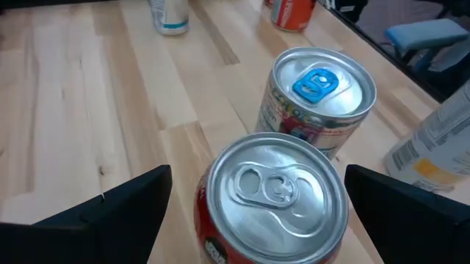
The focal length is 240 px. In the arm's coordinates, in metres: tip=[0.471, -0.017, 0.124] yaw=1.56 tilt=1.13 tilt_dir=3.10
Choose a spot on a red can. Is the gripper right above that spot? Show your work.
Red can: pixel (275, 202)
Spot straight below the gripper: (259, 175)
Gap right in the picture ≈ 0.003 m
Gap up in the picture ≈ -0.017 m
Picture right, in the arm's axes = (cos(yaw), sin(yaw)) = (cos(1.56), sin(1.56)) = (0.011, 1.000)
Picture up, in the arm's axes = (-sin(yaw), cos(yaw)) = (-1.000, 0.011)
Move = gap right × picture right + gap up × picture up = 0.003 × (0.011, 1.000) + (-0.017) × (-1.000, 0.011) = (0.017, 0.003) m
Goal = tip + move = (0.471, -0.017) + (0.017, 0.003) = (0.488, -0.014) m
Length of the move = √(0.017² + 0.003²) = 0.017 m
Lined up (within 0.02 m)? 0.017 < 0.02, so yes
